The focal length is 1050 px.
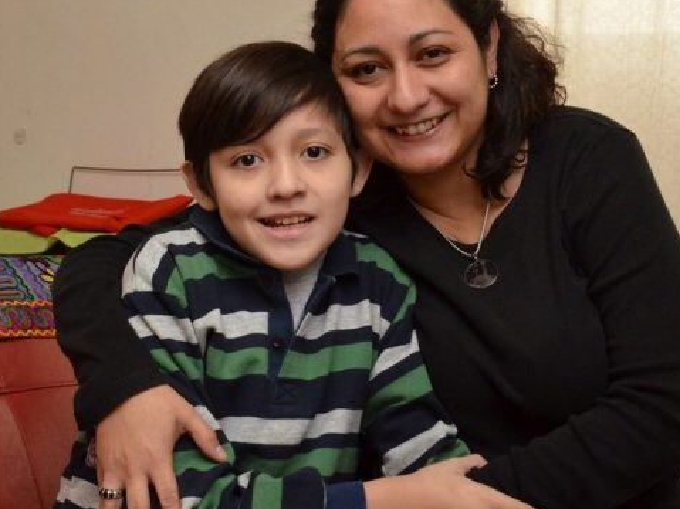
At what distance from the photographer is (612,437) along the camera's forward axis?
113 cm

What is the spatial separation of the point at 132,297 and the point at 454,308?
0.38 meters

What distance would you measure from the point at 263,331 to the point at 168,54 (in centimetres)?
214

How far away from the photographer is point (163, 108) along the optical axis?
3.15 m

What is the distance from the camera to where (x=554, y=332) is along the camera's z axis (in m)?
1.22

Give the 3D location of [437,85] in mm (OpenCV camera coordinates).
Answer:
(116, -200, 1249)

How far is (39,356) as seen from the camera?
1.56 m

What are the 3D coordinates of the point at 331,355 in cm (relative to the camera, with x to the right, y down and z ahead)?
(-1, 11, 118)

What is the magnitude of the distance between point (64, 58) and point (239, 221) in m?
2.33

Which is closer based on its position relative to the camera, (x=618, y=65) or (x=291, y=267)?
(x=291, y=267)

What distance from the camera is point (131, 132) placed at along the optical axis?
10.5 feet

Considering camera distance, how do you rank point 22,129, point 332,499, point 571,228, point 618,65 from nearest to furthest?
1. point 332,499
2. point 571,228
3. point 618,65
4. point 22,129

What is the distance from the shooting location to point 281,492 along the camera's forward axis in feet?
3.38

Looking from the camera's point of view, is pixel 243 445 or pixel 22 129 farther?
pixel 22 129

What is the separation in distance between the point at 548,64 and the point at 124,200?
5.59ft

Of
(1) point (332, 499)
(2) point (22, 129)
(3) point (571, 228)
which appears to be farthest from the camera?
(2) point (22, 129)

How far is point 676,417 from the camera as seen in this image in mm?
1152

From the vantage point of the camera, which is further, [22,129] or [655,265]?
[22,129]

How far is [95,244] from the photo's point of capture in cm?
130

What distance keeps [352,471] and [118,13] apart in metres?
2.35

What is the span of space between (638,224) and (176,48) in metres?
2.16

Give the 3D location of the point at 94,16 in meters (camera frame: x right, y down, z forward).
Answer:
(-0.76, -0.74, 3.26)

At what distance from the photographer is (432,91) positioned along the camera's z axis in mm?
1251
